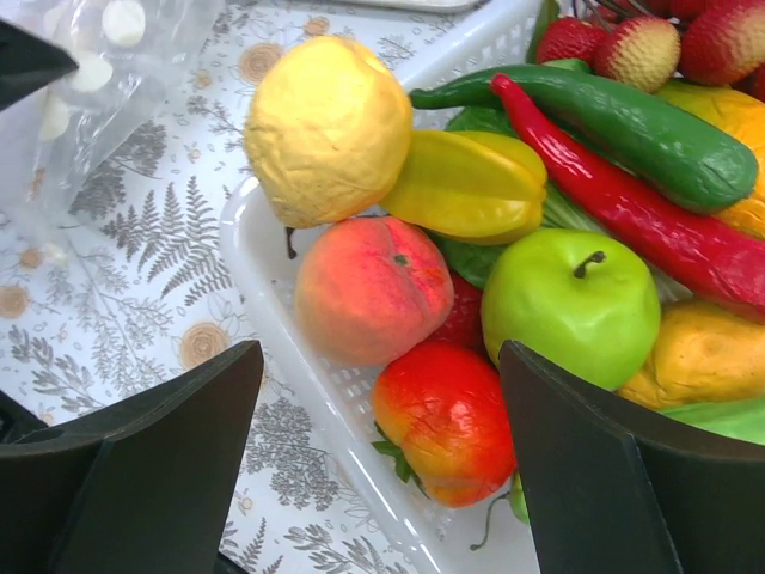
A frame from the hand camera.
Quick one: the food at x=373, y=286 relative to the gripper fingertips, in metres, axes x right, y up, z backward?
(-0.003, 0.022, -0.057)
